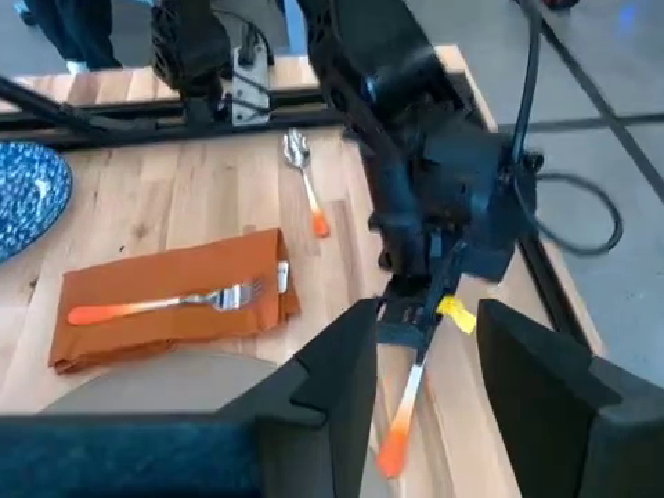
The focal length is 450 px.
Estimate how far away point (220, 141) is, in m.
0.62
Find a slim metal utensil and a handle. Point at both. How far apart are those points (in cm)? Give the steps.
Slim metal utensil: at (235, 296), depth ≈ 45.9 cm
Handle: at (87, 316), depth ≈ 44.3 cm
Offset in the image plane ≈ 14.4 cm
Depth offset = 45.9 - 44.3 = 1.6 cm
Distance = √(offset in the image plane² + depth offset²) = √(14.4² + 1.6²) = 14.5 cm
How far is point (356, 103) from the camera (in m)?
0.29
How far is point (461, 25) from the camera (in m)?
2.58
